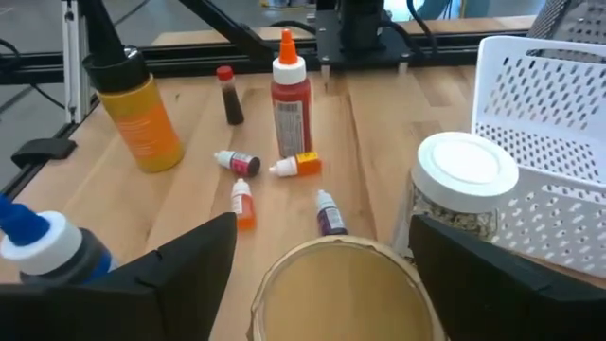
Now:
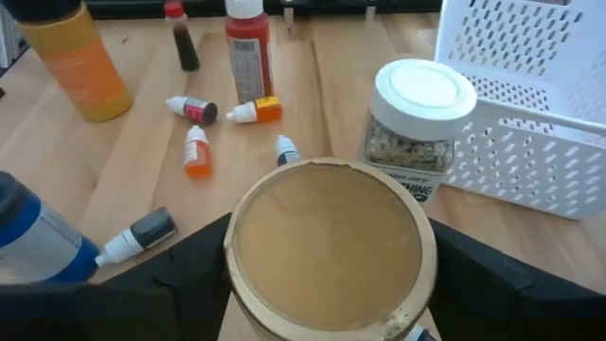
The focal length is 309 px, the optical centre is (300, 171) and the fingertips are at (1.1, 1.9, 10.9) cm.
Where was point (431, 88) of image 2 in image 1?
[473, 163]
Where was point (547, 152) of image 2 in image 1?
[599, 219]
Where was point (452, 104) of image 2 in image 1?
[494, 180]
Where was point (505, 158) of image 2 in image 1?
[551, 222]
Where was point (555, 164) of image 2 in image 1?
out of view
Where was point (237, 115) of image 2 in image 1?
[279, 169]
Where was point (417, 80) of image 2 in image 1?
[458, 154]
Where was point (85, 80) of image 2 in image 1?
[147, 138]
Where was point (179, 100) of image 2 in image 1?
[226, 154]
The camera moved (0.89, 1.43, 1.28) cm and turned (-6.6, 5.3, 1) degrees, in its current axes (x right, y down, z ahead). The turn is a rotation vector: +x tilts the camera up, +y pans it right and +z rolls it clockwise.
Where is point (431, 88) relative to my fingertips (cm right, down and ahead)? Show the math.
Same point in image 1: (473, 163)
Lens distortion: small
Without the rotation = (473, 163) rotated by (6.6, -5.3, -1) degrees = (438, 126)
Shift in y = 126 − 88 = 38 px
Pixels from centre = 126 − 171 = -45 px
Depth = (focal length × move down − pixels from centre × move ahead) ÷ shift = (309 × 1.43 − (-45) × 1.28) ÷ 38 = (441.87 − (-57.6)) ÷ 38 = 499.47 ÷ 38 = 13.1 cm
Right of the camera = (x − centre x) × depth ÷ focal length = (431 − 300) × 13.1 ÷ 309 = 5.6 cm
Down from the camera = (y − centre y) × depth ÷ focal length = (88 − 171) × 13.1 ÷ 309 = -3.5 cm
From the fingertips = (right, down, depth) − fingertips = (5.6, -3.5, 13.1) − (1.1, 1.9, 10.9) = (4.5, -5.4, 2.2) cm
If I closed now, would that point be between the fingertips? no
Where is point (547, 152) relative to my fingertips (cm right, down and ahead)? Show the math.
Same point in image 1: (599, 219)
Lens distortion: small
Without the rotation = (599, 219) rotated by (6.6, -5.3, -1) degrees = (546, 176)
Shift in y = 176 − 152 = 24 px
Pixels from centre = 176 − 171 = 5 px
Depth = (focal length × move down − pixels from centre × move ahead) ÷ shift = (309 × 1.43 − 5 × 1.28) ÷ 24 = (441.87 − 6.4) ÷ 24 = 435.47 ÷ 24 = 18.1 cm
Right of the camera ≈ 14.7 cm
Down from the camera ≈ -1.1 cm
From the fingertips = (right, down, depth) − fingertips = (14.7, -1.1, 18.1) − (1.1, 1.9, 10.9) = (13.6, -3.0, 7.2) cm
If I closed now, would that point be between the fingertips? no
